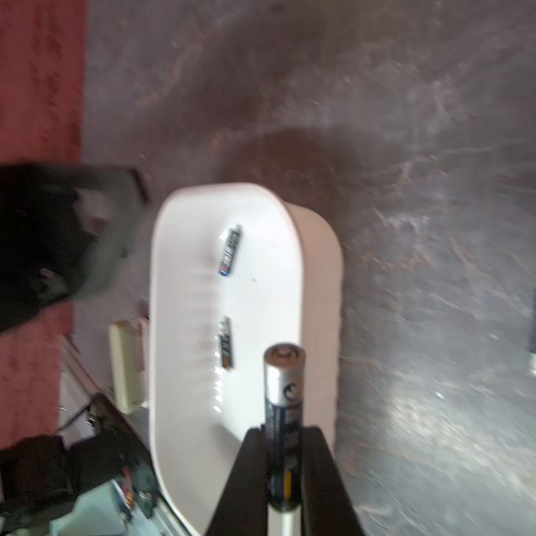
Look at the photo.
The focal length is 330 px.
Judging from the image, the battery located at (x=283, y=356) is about 1.7in long.
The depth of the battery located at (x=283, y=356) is 3.0in.
